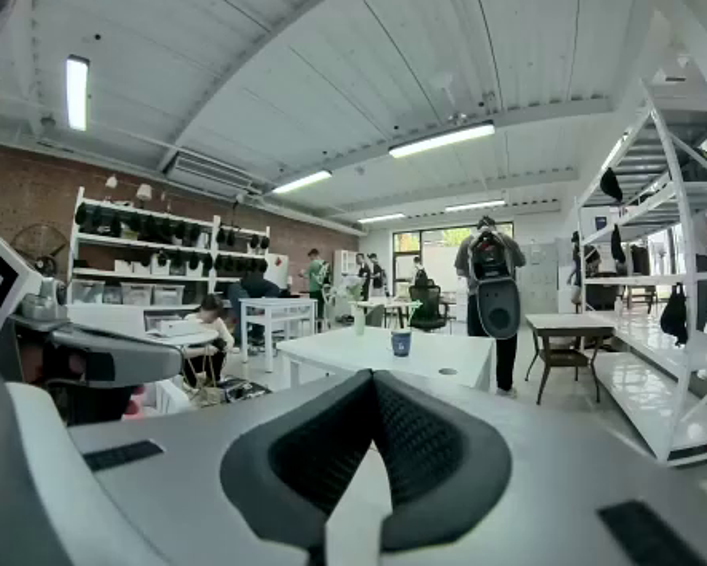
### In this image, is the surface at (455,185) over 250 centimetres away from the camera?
Yes.

